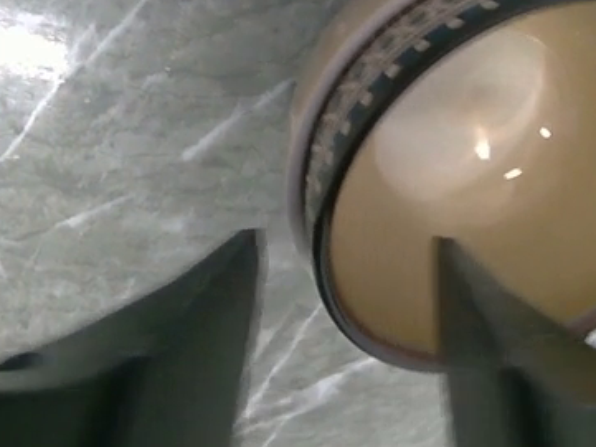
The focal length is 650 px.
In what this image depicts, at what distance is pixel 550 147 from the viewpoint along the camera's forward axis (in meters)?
0.190

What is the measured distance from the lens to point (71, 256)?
22.9cm

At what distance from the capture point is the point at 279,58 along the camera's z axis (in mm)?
202

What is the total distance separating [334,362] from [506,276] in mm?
111

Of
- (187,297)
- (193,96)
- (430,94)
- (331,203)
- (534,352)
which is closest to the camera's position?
(534,352)

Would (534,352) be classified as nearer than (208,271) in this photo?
Yes

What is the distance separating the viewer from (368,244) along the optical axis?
180mm

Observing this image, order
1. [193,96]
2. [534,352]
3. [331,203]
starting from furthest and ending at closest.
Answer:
1. [193,96]
2. [331,203]
3. [534,352]

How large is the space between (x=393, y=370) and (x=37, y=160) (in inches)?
6.88

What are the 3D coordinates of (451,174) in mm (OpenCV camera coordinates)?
(48, -15, 198)

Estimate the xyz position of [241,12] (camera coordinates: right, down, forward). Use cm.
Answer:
(-1.7, -6.3, 19.1)

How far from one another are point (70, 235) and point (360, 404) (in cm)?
15.4

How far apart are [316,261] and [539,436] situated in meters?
0.093

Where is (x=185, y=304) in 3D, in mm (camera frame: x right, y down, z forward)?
(-17, 12, 102)

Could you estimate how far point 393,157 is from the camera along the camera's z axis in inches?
7.52

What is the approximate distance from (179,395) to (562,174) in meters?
0.142

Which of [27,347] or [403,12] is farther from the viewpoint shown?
[27,347]

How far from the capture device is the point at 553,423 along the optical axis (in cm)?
4.9

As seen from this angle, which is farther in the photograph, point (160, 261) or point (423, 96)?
point (160, 261)

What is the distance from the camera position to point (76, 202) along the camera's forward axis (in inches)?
8.54

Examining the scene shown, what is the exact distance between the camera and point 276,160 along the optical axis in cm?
22.2

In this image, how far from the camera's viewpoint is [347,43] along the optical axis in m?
0.141

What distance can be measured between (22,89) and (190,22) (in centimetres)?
5.2
